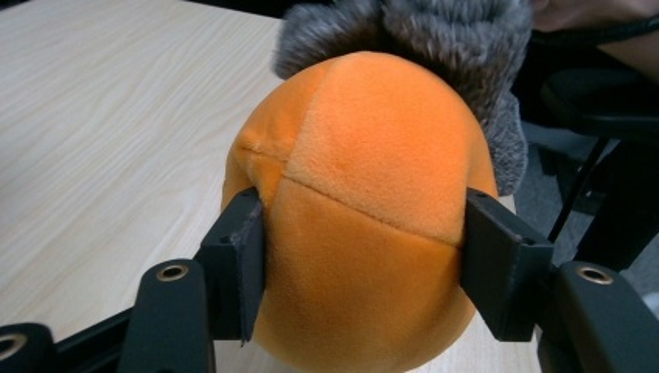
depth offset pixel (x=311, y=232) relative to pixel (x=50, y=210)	-137 mm
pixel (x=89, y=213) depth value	220 mm
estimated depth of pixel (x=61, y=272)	191 mm
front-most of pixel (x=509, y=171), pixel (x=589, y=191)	Pixel (x=509, y=171)
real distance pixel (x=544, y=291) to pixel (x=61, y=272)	233 mm
